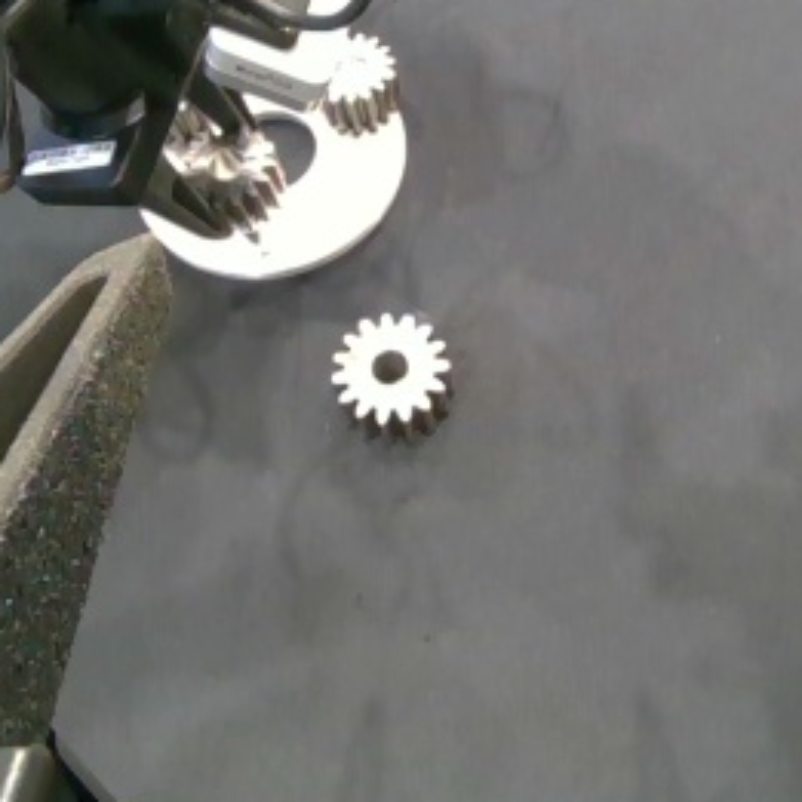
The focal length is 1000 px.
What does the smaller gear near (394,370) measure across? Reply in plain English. 5.1 cm wide.
